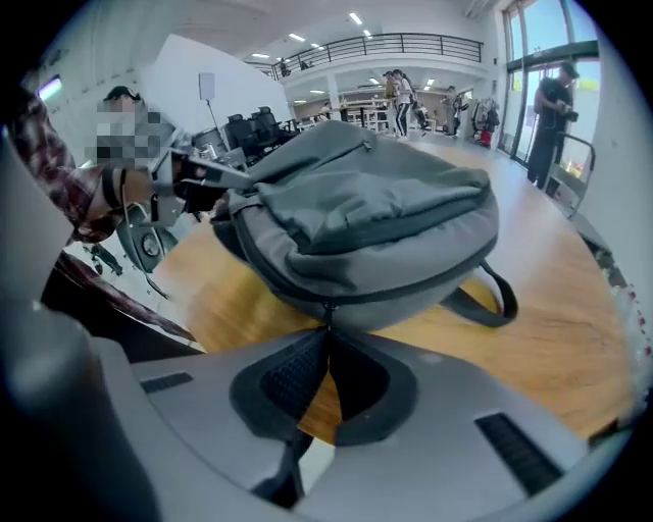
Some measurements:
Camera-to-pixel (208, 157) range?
Roughly 1.28 m from the viewpoint.
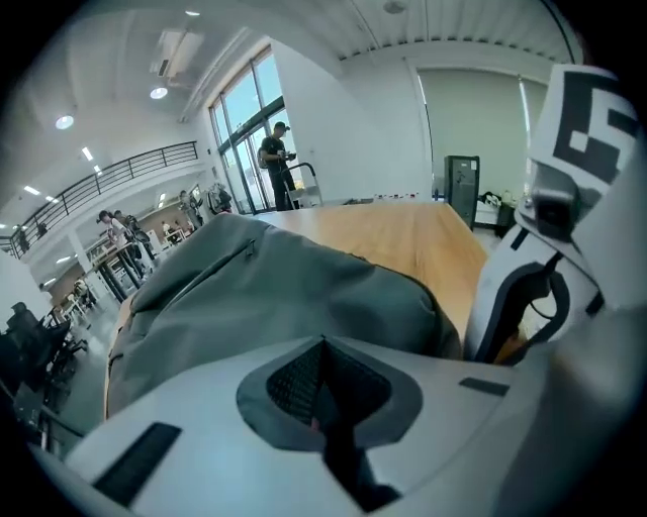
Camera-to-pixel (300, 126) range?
Roughly 2.47 m from the viewpoint.
